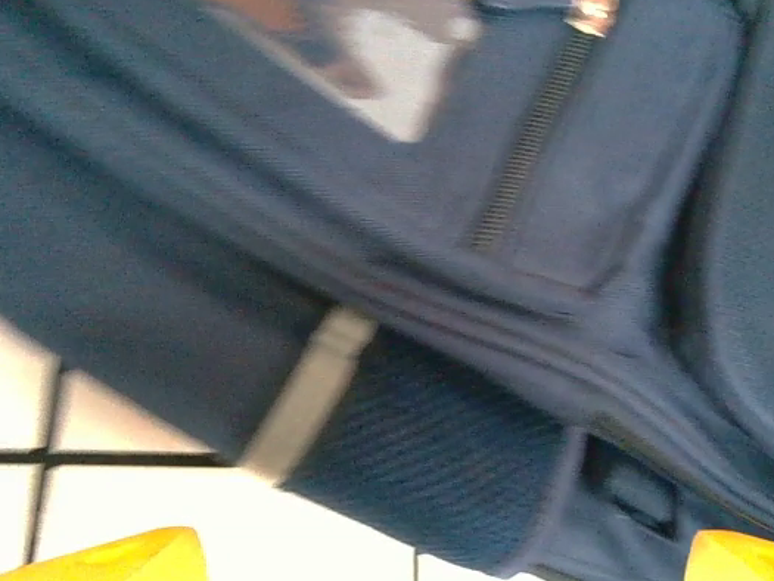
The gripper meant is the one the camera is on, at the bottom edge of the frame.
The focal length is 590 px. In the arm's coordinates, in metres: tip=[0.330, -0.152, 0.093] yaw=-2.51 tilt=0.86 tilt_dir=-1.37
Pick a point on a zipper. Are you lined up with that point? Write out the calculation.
Zipper: at (591, 16)
Going straight down, the gripper lands at: (320, 541)
Gap right in the picture ≈ 0.047 m
Gap up in the picture ≈ 0.138 m
Picture right, in the arm's axes = (cos(yaw), sin(yaw)) = (cos(-2.51), sin(-2.51)) = (-0.807, -0.590)
Picture up, in the arm's axes = (-sin(yaw), cos(yaw)) = (0.590, -0.807)
Move = gap right * picture right + gap up * picture up = 0.047 * (-0.807, -0.590) + 0.138 * (0.590, -0.807) = (0.043, -0.139) m
New position = tip + move = (0.330, -0.152) + (0.043, -0.139) = (0.373, -0.291) m
Distance to move = sqrt(0.043^2 + (-0.139)^2) = 0.145 m
Lined up (within 0.02 m)? 0.145 >= 0.02, so no
